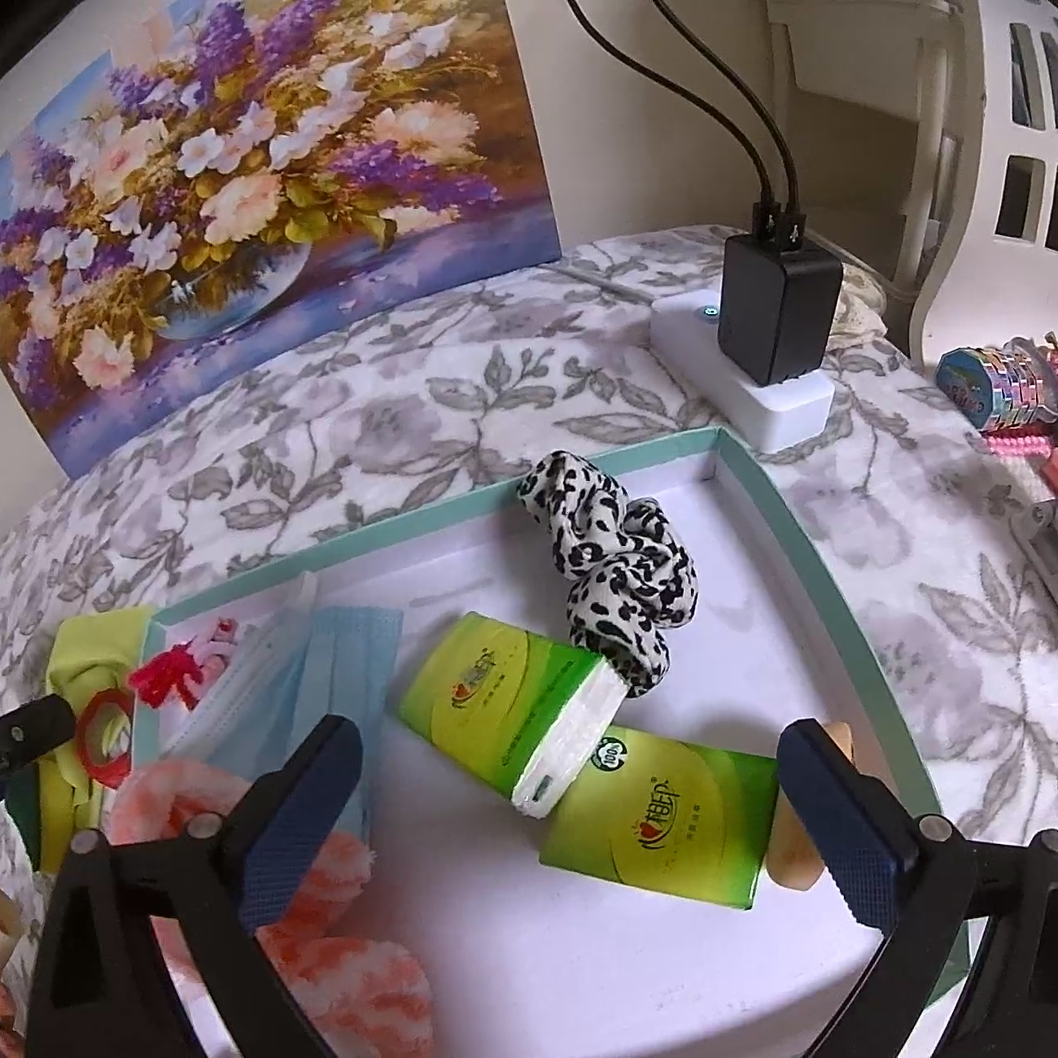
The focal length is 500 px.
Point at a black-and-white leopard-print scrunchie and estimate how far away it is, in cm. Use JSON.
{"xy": [617, 545], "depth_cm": 14.5}
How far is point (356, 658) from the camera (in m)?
0.158
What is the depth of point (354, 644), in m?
0.159
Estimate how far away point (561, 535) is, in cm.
15.0
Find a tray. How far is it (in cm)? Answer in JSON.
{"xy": [539, 960], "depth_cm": 12.9}
